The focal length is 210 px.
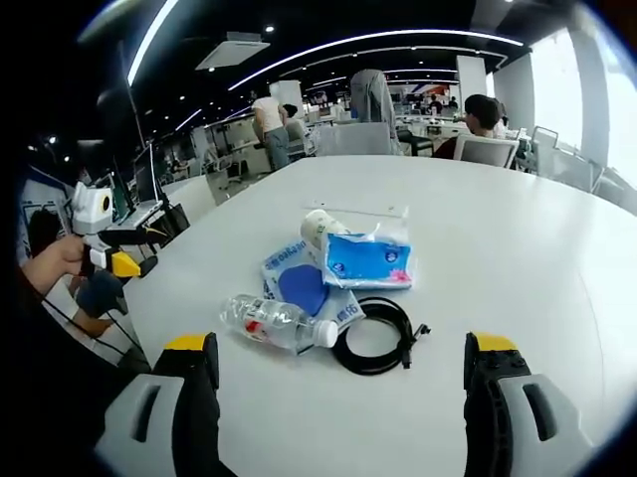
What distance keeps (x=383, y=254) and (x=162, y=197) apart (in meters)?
1.029

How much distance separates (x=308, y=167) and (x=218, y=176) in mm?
4390

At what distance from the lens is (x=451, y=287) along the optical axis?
0.315 meters

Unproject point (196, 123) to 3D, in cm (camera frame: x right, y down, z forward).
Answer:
(-422.9, -362.3, 471.1)

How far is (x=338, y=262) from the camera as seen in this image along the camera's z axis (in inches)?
13.01

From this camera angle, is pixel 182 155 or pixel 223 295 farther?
pixel 182 155

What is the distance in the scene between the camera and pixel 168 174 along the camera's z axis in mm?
4091

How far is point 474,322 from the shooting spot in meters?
0.252

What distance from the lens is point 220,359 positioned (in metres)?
0.264

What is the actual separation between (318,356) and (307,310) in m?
0.076

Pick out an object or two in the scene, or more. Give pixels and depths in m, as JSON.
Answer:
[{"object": "plastic bottle", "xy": [276, 323], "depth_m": 0.252}]

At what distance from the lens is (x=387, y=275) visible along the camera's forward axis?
0.334 metres

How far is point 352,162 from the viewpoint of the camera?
1015 mm

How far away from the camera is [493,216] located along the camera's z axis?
45.9cm

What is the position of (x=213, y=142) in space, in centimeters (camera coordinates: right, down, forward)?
(-351.3, -288.1, 493.1)

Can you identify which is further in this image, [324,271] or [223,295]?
[223,295]

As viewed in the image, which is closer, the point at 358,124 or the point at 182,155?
the point at 358,124

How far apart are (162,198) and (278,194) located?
1.999 feet
